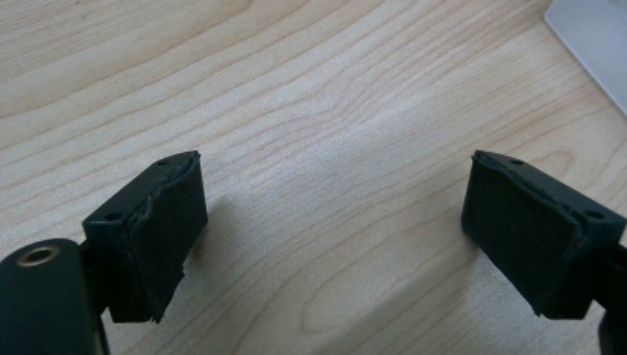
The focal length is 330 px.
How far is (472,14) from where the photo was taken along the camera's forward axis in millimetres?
139

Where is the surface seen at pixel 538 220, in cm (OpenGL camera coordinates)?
(4.3, -0.8, -6.3)

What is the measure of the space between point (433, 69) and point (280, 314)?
103 millimetres

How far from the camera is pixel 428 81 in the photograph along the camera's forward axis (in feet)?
0.406

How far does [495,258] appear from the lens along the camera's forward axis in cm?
7.7

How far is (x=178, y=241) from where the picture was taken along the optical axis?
0.255 feet

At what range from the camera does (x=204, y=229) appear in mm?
99

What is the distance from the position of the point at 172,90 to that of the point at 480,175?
0.106 metres

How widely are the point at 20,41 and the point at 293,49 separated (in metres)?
0.108

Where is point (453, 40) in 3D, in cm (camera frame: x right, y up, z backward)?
(5.6, 5.6, -13.3)

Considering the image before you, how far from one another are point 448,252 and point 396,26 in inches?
3.67

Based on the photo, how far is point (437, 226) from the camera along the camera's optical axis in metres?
0.100

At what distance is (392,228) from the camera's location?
0.100 m

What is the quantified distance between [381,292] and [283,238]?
3.2 cm

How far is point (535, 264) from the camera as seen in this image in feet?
0.212

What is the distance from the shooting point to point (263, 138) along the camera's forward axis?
112mm

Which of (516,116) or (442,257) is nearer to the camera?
(442,257)

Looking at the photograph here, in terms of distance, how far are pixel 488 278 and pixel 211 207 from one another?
84mm

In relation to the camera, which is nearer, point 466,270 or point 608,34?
point 466,270

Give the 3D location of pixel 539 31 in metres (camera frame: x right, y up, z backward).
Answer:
(0.094, 0.061, -0.136)

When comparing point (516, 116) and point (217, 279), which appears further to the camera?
point (516, 116)
